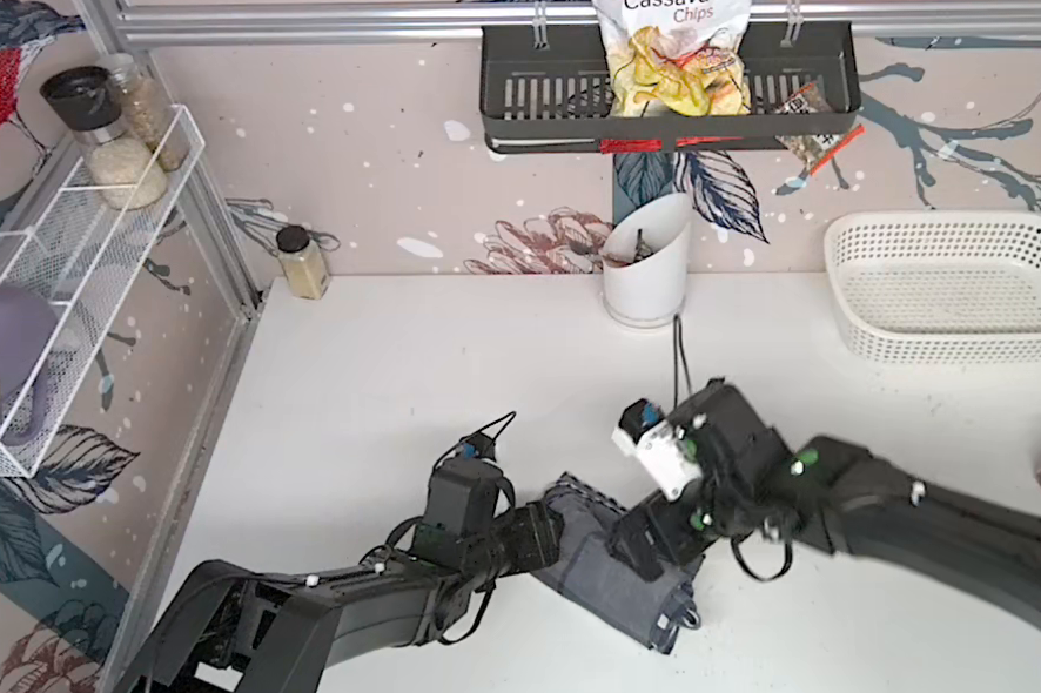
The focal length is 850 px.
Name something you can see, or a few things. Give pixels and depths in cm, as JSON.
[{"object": "black lid spice jar", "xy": [89, 100], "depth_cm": 79.1}, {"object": "clear glass jar", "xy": [148, 115], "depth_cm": 86.9}, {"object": "small yellow spice jar", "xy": [303, 258], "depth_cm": 118.3}, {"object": "red handled brush", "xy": [798, 183], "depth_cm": 117.8}, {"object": "white perforated plastic basket", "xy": [912, 287], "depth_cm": 123.1}]
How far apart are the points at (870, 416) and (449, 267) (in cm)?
63.0
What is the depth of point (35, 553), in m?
0.849
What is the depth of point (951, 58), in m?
1.030
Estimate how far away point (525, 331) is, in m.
1.262
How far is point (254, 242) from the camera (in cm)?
122.3
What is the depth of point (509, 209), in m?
1.192
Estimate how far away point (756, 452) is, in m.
0.682
